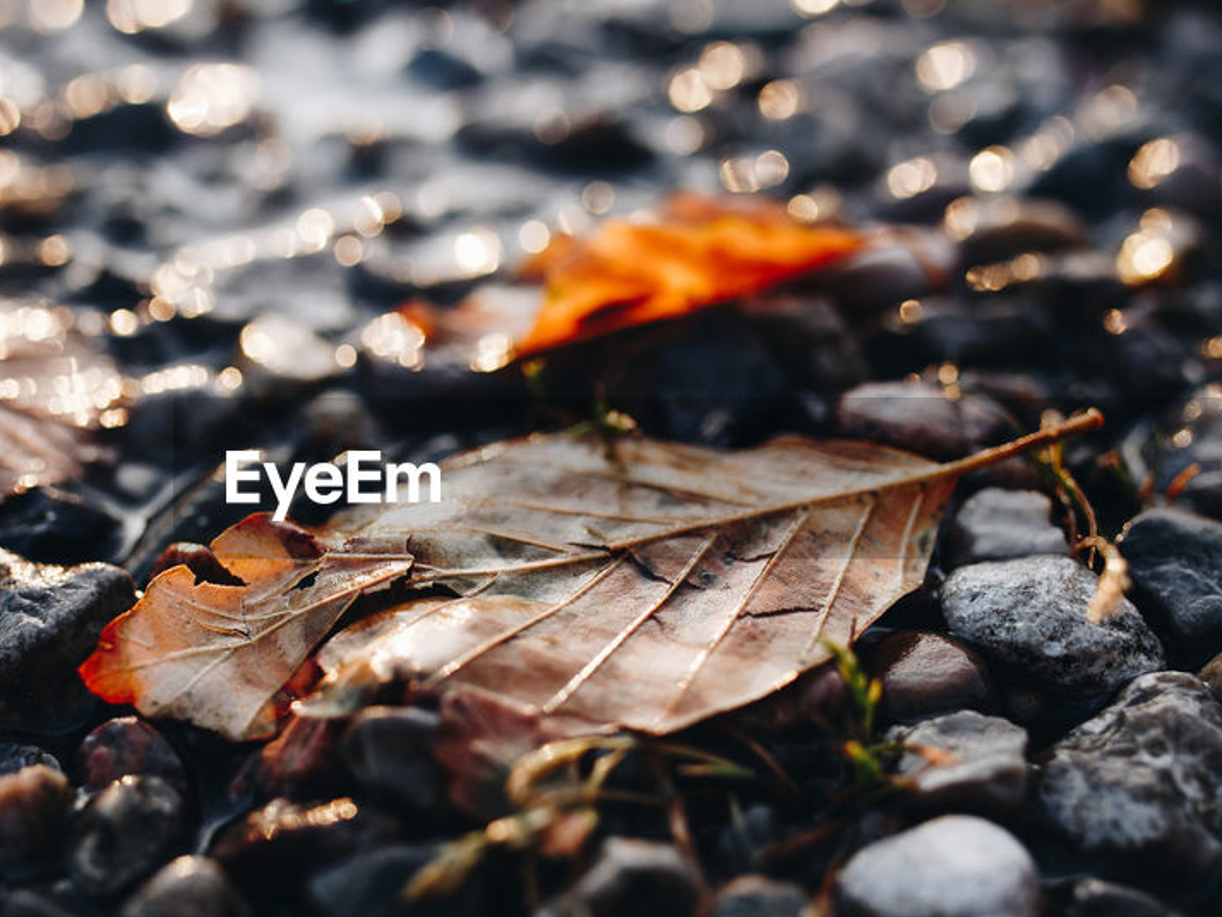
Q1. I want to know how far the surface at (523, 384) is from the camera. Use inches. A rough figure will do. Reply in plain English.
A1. From the viewpoint of this photo, the surface at (523, 384) is 6 in away.

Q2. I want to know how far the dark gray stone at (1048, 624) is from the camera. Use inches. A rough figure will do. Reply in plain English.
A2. From the viewpoint of this photo, the dark gray stone at (1048, 624) is 5 in away.

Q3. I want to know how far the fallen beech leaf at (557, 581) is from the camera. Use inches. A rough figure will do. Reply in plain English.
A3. From the viewpoint of this photo, the fallen beech leaf at (557, 581) is 5 in away.

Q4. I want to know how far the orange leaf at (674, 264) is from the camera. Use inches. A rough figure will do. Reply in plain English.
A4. From the viewpoint of this photo, the orange leaf at (674, 264) is 6 in away.

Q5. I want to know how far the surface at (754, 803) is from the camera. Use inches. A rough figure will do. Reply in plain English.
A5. From the viewpoint of this photo, the surface at (754, 803) is 4 in away.

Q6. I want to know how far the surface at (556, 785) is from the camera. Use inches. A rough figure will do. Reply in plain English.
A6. From the viewpoint of this photo, the surface at (556, 785) is 4 in away.

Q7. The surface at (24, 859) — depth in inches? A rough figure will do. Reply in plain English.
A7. The surface at (24, 859) is at a depth of 4 in.

